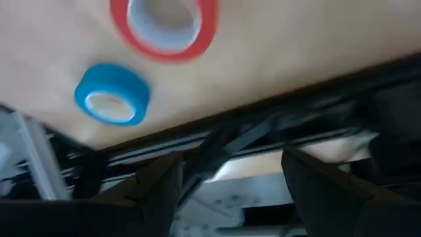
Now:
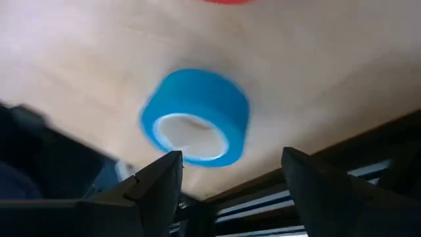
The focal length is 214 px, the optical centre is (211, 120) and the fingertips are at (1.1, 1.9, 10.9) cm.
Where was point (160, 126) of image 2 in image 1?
[89, 98]
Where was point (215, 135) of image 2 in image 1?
[126, 107]
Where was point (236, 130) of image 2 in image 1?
[141, 107]
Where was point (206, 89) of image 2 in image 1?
[124, 82]
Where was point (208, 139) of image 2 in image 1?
[121, 109]
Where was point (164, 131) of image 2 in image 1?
[91, 101]
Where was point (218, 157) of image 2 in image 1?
[127, 121]
